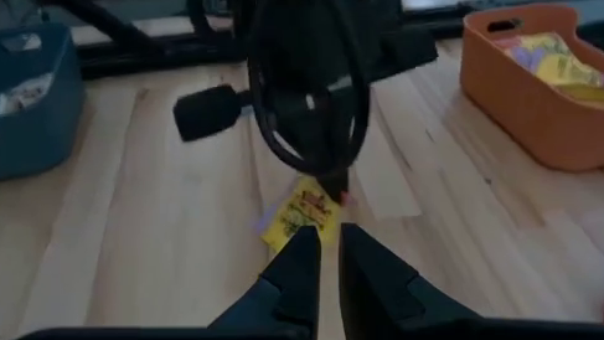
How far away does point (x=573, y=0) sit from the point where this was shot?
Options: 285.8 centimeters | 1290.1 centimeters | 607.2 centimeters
285.8 centimeters
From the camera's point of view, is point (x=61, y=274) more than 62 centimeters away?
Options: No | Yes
No
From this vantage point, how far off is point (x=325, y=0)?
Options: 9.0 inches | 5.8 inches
9.0 inches
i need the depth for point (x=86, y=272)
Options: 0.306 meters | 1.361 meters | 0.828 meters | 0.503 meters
0.306 meters
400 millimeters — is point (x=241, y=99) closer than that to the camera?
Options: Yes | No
Yes
